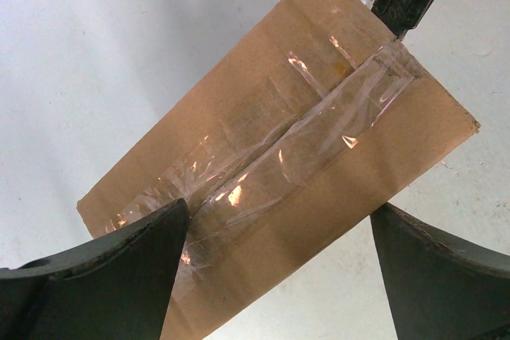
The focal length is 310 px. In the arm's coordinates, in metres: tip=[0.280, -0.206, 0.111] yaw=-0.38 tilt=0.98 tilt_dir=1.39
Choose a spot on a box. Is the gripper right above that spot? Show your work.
Box: at (318, 120)
Where the gripper would land: (279, 206)
Error right in the picture: about 0.023 m
Error up in the picture: about 0.037 m
Picture right, in the arm's axes = (cos(yaw), sin(yaw)) = (cos(-0.38), sin(-0.38)) = (0.929, -0.371)
Picture up, in the arm's axes = (-sin(yaw), cos(yaw)) = (0.371, 0.929)
Move = error right * picture right + error up * picture up = 0.023 * (0.929, -0.371) + 0.037 * (0.371, 0.929) = (0.035, 0.026) m
Goal = tip + move = (0.280, -0.206) + (0.035, 0.026) = (0.315, -0.180) m
Length of the move = sqrt(0.035^2 + 0.026^2) = 0.044 m
Lined up (within 0.02 m)? 0.044 >= 0.02, so no
